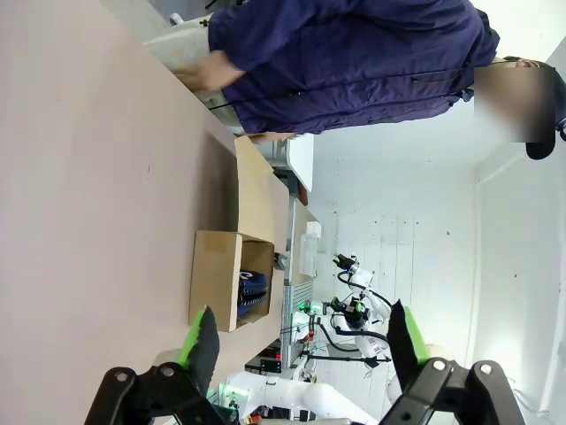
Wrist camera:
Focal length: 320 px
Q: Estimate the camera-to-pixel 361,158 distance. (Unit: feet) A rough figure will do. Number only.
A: 11
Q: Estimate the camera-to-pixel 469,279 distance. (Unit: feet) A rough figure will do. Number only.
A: 10
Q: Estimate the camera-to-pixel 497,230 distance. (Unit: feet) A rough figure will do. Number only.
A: 9
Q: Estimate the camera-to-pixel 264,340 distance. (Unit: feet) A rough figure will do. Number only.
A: 3
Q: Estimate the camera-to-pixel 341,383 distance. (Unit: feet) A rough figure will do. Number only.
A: 11
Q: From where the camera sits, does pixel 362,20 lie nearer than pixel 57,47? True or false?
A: false
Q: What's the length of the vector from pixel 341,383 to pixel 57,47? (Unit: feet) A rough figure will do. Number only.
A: 12
